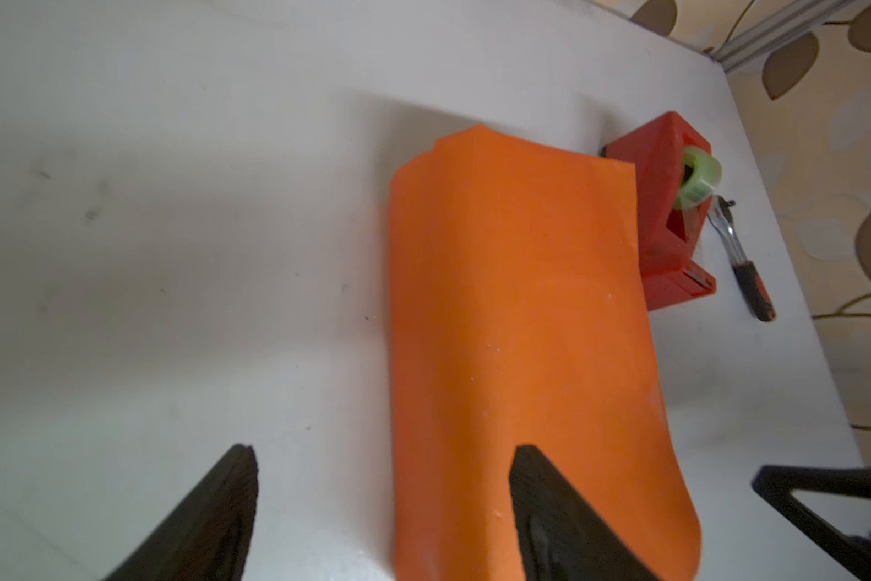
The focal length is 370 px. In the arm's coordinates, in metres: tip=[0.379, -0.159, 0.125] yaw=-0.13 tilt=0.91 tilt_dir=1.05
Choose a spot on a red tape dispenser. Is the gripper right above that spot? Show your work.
Red tape dispenser: pixel (667, 214)
Going straight down, the gripper lands at: (287, 437)
Gap right in the image: about 0.269 m
Gap up in the image: about 0.144 m
Image right, in the arm's axes = (cos(yaw), sin(yaw)) = (cos(-0.13), sin(-0.13)) = (0.992, -0.130)
Image up, in the arm's axes = (-sin(yaw), cos(yaw)) = (0.130, 0.992)
Move = gap right * image right + gap up * image up = 0.269 * (0.992, -0.130) + 0.144 * (0.130, 0.992) = (0.286, 0.108) m
Goal = tip + move = (0.379, -0.159) + (0.286, 0.108) = (0.665, -0.051) m
Distance to move = sqrt(0.286^2 + 0.108^2) = 0.306 m
Lined up (within 0.02 m)? 0.306 >= 0.02, so no
